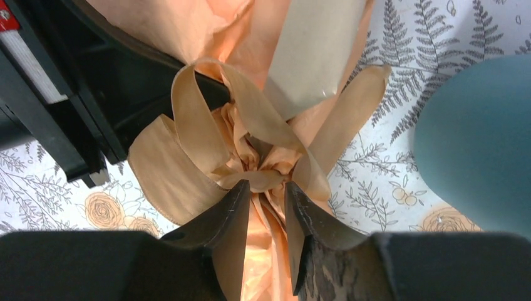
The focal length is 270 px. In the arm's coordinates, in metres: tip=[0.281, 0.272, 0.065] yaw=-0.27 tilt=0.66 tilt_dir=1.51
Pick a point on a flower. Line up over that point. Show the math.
Flower: pixel (104, 210)
Where the gripper would land: (269, 181)
Gap right in the picture ≈ -0.161 m
Gap up in the picture ≈ -0.054 m
Picture right, in the arm's axes = (cos(yaw), sin(yaw)) = (cos(-0.27), sin(-0.27)) = (0.964, -0.267)
Picture up, in the arm's axes = (-sin(yaw), cos(yaw)) = (0.267, 0.964)
Move = gap right * picture right + gap up * picture up = -0.161 * (0.964, -0.267) + (-0.054) * (0.267, 0.964) = (-0.170, -0.009) m
New position = tip + move = (0.281, 0.272) + (-0.170, -0.009) = (0.111, 0.263) m
Distance to move = sqrt((-0.170)^2 + (-0.009)^2) = 0.170 m
Lined up before moving (within 0.02 m)? 0.170 >= 0.02, so no
